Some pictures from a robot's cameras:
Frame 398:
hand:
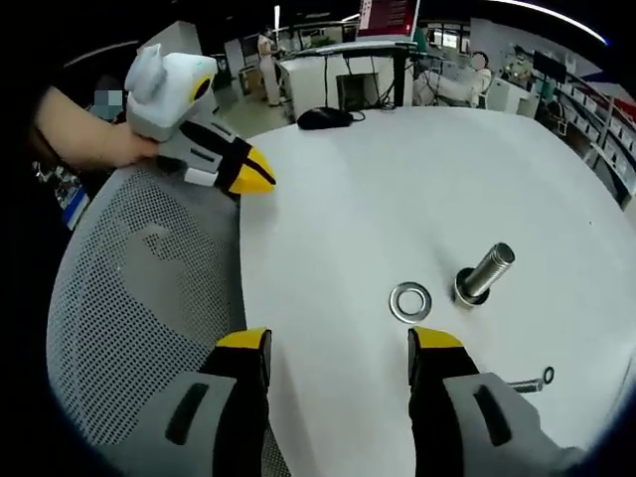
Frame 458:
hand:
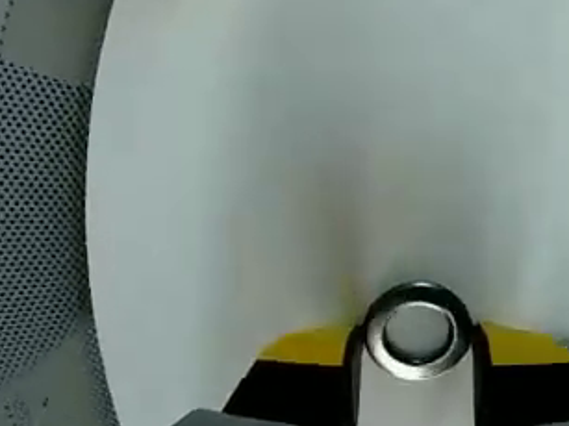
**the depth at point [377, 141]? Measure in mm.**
Estimated at 119 mm.

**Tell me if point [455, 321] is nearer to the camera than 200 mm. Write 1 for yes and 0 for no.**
1

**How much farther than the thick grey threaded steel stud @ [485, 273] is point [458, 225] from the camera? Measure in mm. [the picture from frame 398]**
Point [458, 225] sits 85 mm further back.

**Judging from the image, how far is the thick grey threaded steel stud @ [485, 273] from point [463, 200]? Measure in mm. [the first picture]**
Roughly 141 mm in a straight line.

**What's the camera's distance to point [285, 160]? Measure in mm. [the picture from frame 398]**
About 316 mm from the camera.

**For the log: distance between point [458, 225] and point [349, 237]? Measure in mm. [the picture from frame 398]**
I get 124 mm.

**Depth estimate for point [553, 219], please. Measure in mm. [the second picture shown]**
Somewhere near 105 mm.

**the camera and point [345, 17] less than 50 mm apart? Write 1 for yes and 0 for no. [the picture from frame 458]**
0

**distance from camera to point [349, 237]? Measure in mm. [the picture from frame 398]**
Approximately 208 mm.

